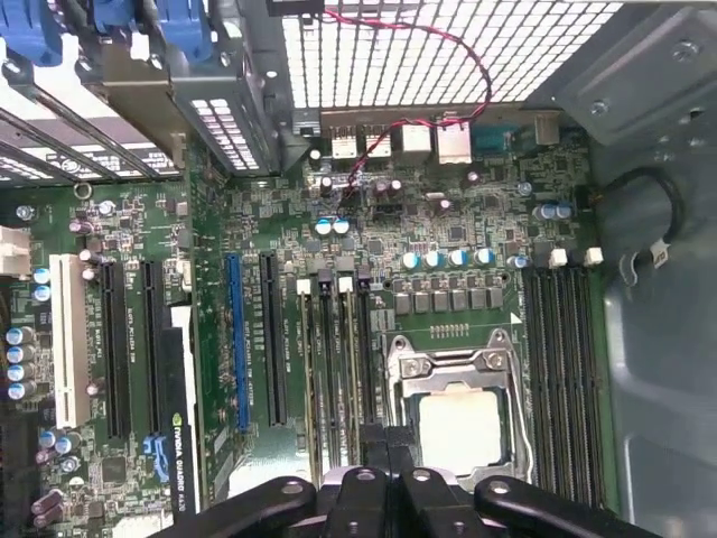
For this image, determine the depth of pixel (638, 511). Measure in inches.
9.3 in

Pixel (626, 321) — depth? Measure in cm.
24.1 cm

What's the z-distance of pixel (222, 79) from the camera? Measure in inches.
5.2 in

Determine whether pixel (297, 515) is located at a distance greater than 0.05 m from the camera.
yes

